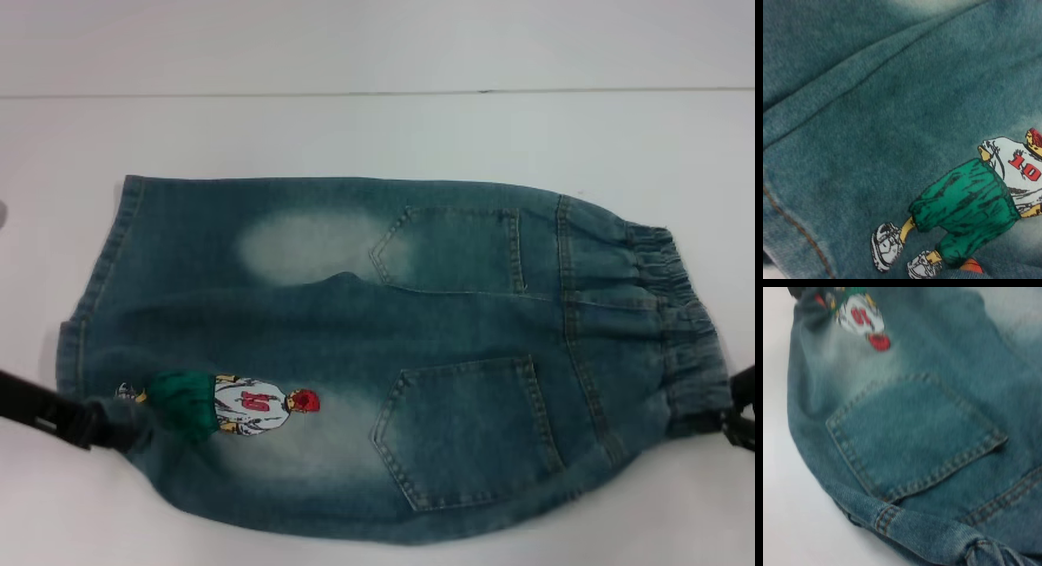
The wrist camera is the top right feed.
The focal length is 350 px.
(1) What's the distance to the stitched hem @ (771,203) from the camera position? Report lengths in inches.
Solution: I'd say 6.3 inches.
(2) What's the z-distance of the surface at (968,213) from the camera? Report lengths in inches.
Solution: Maybe 8.2 inches.
(3) Pick the nearer of the surface at (916,17) and the surface at (786,42).
Solution: The surface at (786,42) is nearer the lens.
(4) How far is the surface at (795,24) from where the picture was taken? Report lengths in inches.
Solution: Maybe 8.0 inches.
(5) Can you tell if the surface at (1011,70) is more than 4.9 inches away from the camera? Reply YES or NO.
Solution: YES
(6) Measure the straight-line distance from the surface at (786,42) to the stitched hem @ (771,203). Report lengths in inches.
Solution: Best guess: 3.6 inches.
(7) Report the depth value at the surface at (821,12). Report lengths in inches.
Solution: About 8.4 inches.
